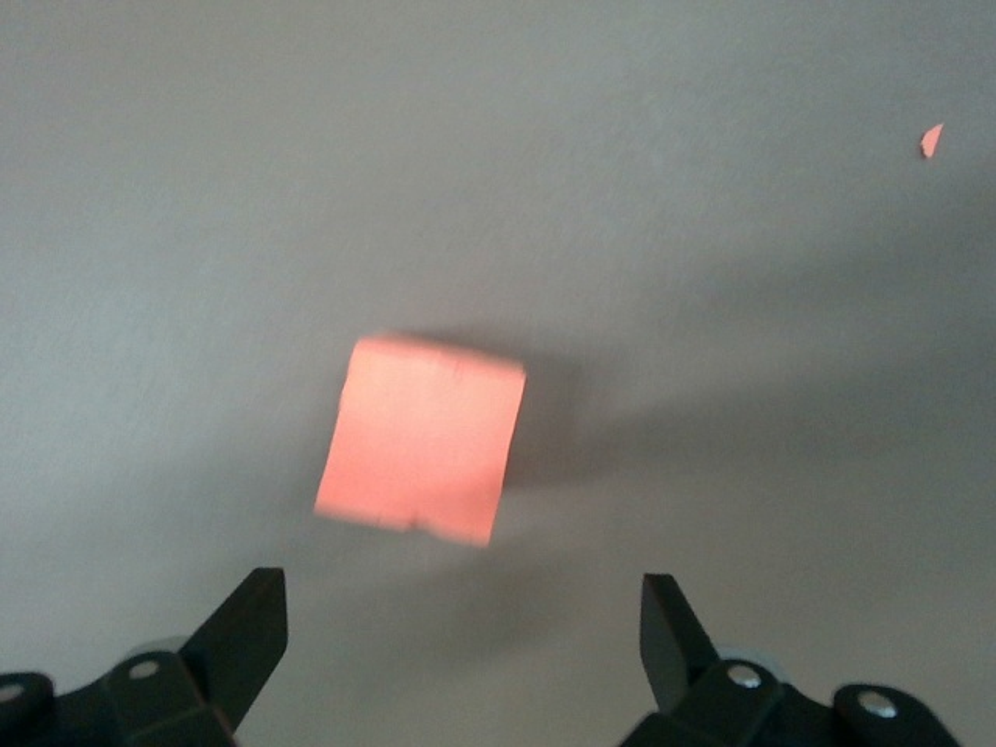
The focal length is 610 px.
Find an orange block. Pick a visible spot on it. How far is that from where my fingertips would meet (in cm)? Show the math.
Where the fingertips would meet: pixel (465, 608), depth ≈ 16.4 cm
Orange block: pixel (419, 439), depth ≈ 20.4 cm
Forward = object depth - fingertip depth = 20.4 - 16.4 = 4.0 cm
Right of the fingertips ≈ -1.8 cm
Down from the fingertips ≈ -4.2 cm
Total distance = √(forward² + right² + down²) = √(4.0² + (-1.8)² + (-4.2)²) = 6.1 cm
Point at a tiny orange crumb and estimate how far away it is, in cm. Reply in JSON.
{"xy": [931, 140], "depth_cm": 24.9}
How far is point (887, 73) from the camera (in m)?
0.25
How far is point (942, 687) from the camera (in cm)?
27.5
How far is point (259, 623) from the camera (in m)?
0.13
